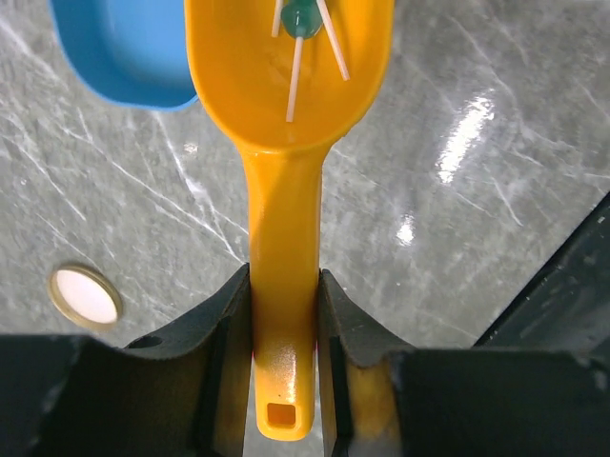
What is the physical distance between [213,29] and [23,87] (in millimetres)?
280

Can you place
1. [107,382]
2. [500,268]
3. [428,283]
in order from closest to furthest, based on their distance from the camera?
[107,382]
[500,268]
[428,283]

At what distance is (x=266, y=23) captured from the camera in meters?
0.109

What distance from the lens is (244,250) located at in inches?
12.63

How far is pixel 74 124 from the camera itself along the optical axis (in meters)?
0.299

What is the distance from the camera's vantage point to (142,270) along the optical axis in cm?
36.5

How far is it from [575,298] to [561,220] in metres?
0.064

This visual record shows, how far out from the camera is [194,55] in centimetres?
10.1

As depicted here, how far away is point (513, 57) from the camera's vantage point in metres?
0.204

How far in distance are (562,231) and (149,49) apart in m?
0.302

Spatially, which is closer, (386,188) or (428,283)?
(386,188)

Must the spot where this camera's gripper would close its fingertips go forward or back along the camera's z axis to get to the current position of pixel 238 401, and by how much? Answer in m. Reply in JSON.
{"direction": "back", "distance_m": 0.053}

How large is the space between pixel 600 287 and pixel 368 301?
164 millimetres

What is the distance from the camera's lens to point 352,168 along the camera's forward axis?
260mm

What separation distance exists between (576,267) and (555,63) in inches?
5.39

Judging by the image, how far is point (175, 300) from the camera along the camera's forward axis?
0.375 meters

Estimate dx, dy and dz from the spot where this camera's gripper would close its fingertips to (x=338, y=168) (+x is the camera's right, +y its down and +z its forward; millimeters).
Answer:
(31, -61, 113)

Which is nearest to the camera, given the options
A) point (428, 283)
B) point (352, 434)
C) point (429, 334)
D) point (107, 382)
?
point (107, 382)

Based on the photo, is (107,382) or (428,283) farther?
(428,283)

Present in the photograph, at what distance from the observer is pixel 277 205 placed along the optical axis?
0.110 meters

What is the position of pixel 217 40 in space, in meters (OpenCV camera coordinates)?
(-0.024, -0.053, 0.104)

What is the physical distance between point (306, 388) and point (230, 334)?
0.060 meters

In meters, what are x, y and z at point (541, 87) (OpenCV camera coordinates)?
(0.134, -0.081, 0.208)

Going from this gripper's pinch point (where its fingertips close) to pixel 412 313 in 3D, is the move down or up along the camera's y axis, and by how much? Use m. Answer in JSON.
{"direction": "down", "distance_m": 0.051}

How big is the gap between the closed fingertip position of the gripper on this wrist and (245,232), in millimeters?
168

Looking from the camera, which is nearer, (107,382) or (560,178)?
(107,382)

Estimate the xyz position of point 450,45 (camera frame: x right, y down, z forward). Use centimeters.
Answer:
(8.3, -10.5, 20.9)
